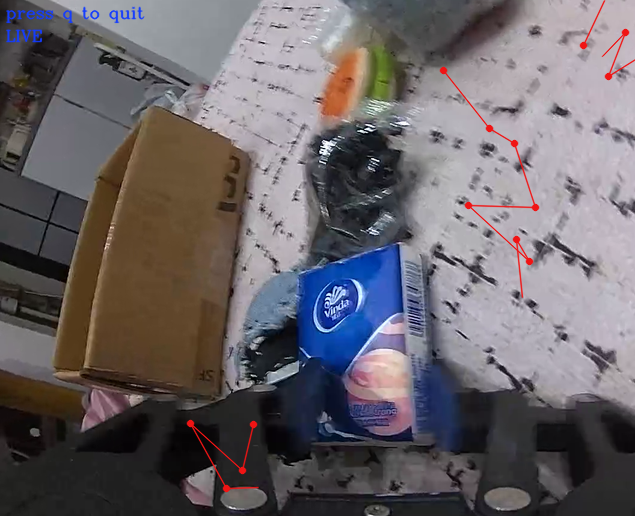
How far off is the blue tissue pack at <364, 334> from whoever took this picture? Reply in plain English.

The camera is 15.1 centimeters from the blue tissue pack at <364, 334>.

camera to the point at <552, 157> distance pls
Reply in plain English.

13.5 centimeters or so.

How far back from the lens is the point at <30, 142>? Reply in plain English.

Maybe 205.3 centimeters.

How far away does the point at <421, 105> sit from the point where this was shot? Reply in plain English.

I'd estimate 20.6 centimeters.

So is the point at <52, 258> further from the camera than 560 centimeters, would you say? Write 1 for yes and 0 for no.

0

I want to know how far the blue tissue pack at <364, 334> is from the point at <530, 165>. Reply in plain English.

approx 8.3 centimeters

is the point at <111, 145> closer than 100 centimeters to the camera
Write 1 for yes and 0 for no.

0

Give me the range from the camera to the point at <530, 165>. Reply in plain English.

Looks like 14.2 centimeters.

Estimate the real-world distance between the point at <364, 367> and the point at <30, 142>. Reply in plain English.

Somewhere around 259.1 centimeters.

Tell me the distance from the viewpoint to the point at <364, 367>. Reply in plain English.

It's about 14.3 centimeters away.

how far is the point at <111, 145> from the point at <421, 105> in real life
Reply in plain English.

Approximately 249.7 centimeters.

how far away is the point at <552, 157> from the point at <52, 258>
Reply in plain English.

Roughly 327.2 centimeters in a straight line.

